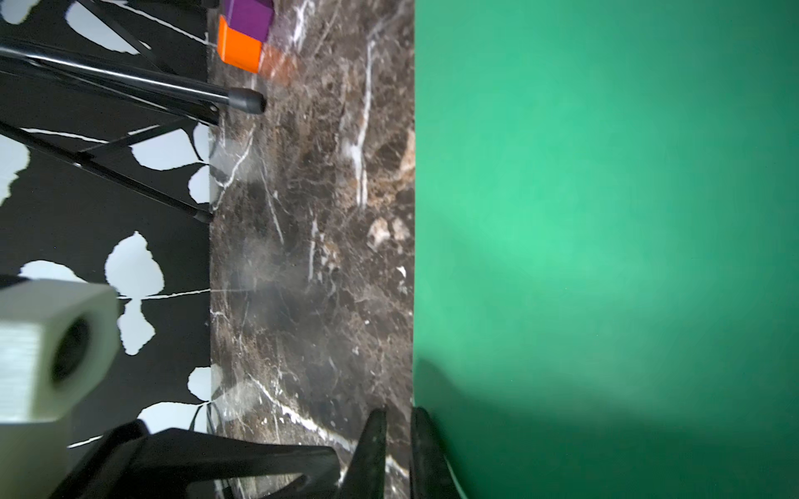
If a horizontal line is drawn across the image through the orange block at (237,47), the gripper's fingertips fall below it.
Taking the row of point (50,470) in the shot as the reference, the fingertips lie above it.
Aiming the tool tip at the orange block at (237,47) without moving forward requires 5.3 inches to the left and 5.1 inches up.
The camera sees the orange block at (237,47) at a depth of 9.4 inches.
